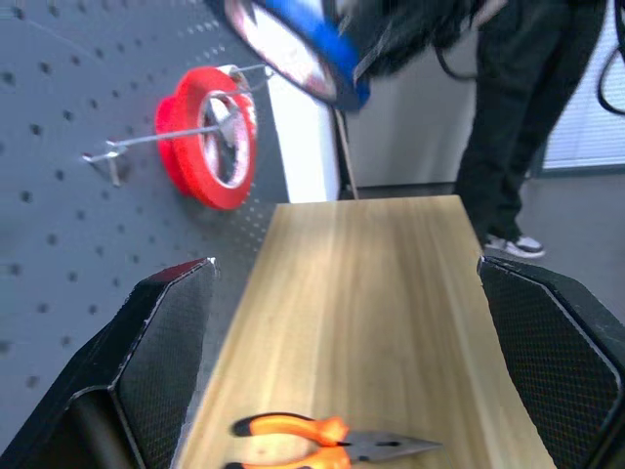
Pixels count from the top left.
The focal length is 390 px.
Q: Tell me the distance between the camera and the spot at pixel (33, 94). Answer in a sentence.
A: Relative to the camera, the spot at pixel (33, 94) sits at a depth of 19.9 cm.
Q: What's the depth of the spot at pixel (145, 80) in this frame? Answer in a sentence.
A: The distance from the camera to the spot at pixel (145, 80) is 29.1 cm.
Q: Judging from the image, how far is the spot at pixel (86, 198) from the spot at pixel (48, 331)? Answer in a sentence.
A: The estimated distance from the spot at pixel (48, 331) to the spot at pixel (86, 198) is 7.8 cm.
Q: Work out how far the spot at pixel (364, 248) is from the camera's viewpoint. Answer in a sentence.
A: The range from the camera to the spot at pixel (364, 248) is 50.3 cm.
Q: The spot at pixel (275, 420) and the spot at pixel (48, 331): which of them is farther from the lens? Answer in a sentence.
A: Between the spot at pixel (275, 420) and the spot at pixel (48, 331), the object deeper in the scene is the spot at pixel (275, 420).
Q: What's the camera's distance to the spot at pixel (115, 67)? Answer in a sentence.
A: Measured from the camera, the spot at pixel (115, 67) is 25.8 cm away.
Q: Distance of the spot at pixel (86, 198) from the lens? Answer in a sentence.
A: From the lens, the spot at pixel (86, 198) is about 22.9 cm away.
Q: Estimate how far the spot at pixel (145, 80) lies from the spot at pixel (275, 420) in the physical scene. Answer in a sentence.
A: The spot at pixel (275, 420) and the spot at pixel (145, 80) are 28.2 cm apart.
